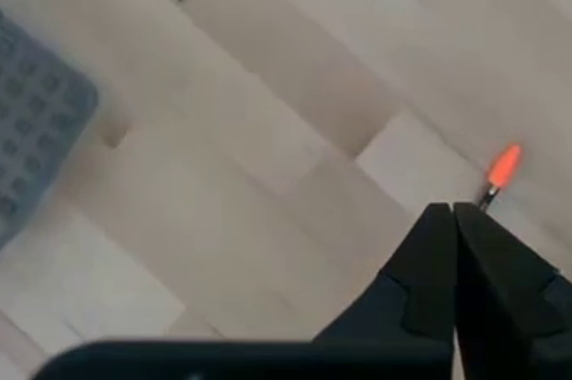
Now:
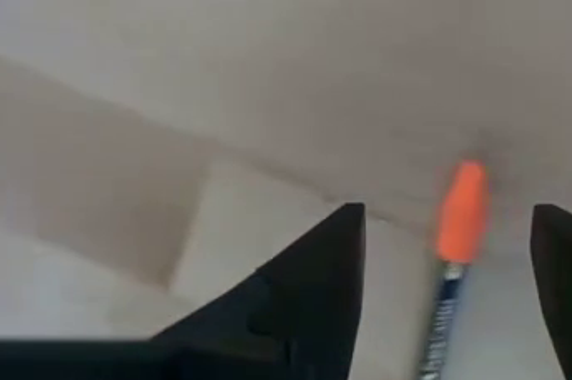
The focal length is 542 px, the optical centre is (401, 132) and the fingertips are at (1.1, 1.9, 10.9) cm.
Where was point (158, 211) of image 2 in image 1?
[358, 117]
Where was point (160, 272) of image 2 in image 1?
[351, 150]
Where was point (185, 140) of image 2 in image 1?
[391, 92]
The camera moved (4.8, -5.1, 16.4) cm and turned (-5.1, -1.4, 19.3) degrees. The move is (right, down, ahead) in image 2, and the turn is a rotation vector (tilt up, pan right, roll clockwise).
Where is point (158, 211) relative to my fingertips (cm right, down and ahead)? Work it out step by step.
Match in image 1: (358, 117)
Lens distortion: small
With the camera's turn undone = (358, 117) rotated by (5.1, 1.4, -19.3) degrees = (360, 82)
Disparity in x = 360 − 158 = 202 px
Pixels from centre = 360 − 401 = -41 px
Depth = (focal length × move right − pixels from centre × move ahead) ÷ disparity = (542 × 4.8 − (-41) × 16.4) ÷ 202 = (2601.6 − (-672.4)) ÷ 202 = 3274 ÷ 202 = 16.2 cm
Right of the camera = (x − centre x) × depth ÷ focal length = (158 − 401) × 16.2 ÷ 542 = -7.3 cm
Down from the camera = (y − centre y) × depth ÷ focal length = (211 − 132) × 16.2 ÷ 542 = 2.4 cm
Offset = (right, down, depth) − fingertips = (-7.3, 2.4, 16.2) − (1.1, 1.9, 10.9) = (-8.4, 0.5, 5.3) cm
Between the fingers? no
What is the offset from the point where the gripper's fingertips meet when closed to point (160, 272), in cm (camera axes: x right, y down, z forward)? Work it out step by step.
Match in image 1: (351, 150)
Lens distortion: small
With the camera's turn undone = (351, 150) rotated by (5.1, 1.4, -19.3) degrees = (365, 116)
Disparity in x = 365 − 160 = 205 px
Pixels from centre = 365 − 401 = -36 px
Depth = (focal length × move right − pixels from centre × move ahead) ÷ disparity = (542 × 4.8 − (-36) × 16.4) ÷ 205 = (2601.6 − (-590.4)) ÷ 205 = 3192 ÷ 205 = 15.6 cm
Right of the camera = (x − centre x) × depth ÷ focal length = (160 − 401) × 15.6 ÷ 542 = -6.9 cm
Down from the camera = (y − centre y) × depth ÷ focal length = (272 − 132) × 15.6 ÷ 542 = 4.0 cm
Offset = (right, down, depth) − fingertips = (-6.9, 4.0, 15.6) − (1.1, 1.9, 10.9) = (-8.0, 2.1, 4.7) cm
Between the fingers? no
